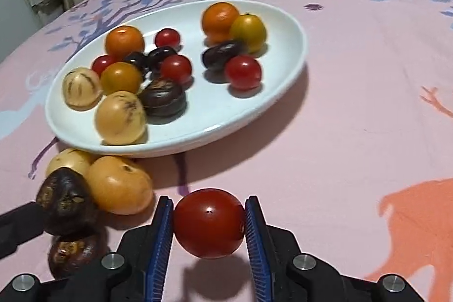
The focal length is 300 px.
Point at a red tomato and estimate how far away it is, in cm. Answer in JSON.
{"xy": [209, 222], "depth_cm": 11.1}
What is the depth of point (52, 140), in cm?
27.7
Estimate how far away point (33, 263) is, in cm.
17.2
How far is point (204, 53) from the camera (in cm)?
26.9
